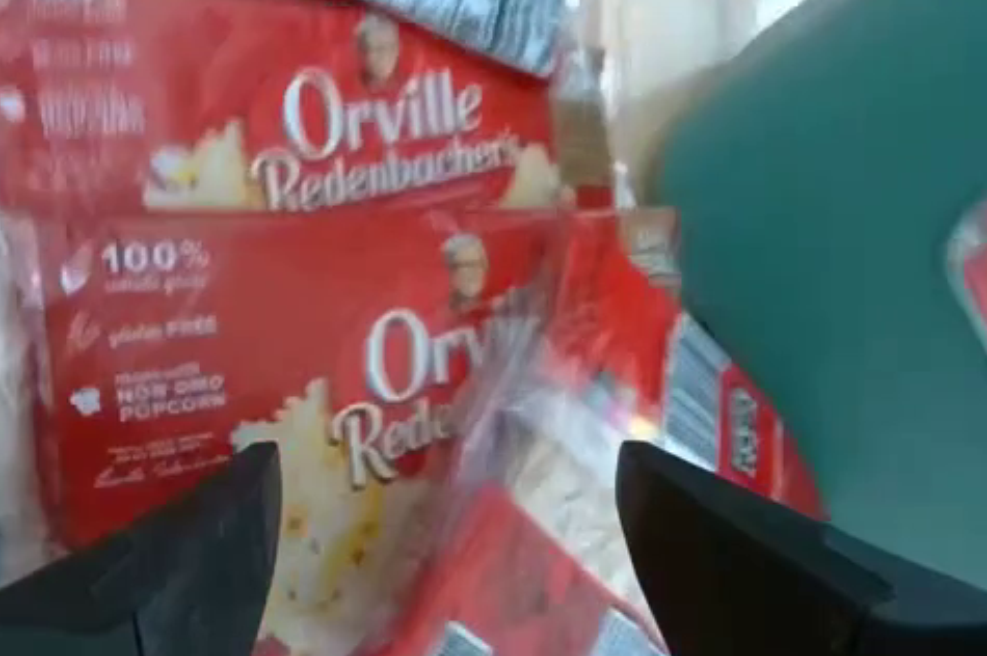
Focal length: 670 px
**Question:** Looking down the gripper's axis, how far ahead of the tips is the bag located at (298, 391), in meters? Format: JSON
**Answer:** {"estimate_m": 0.011}

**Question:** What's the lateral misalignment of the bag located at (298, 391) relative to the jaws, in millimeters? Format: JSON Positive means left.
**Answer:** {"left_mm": 28}

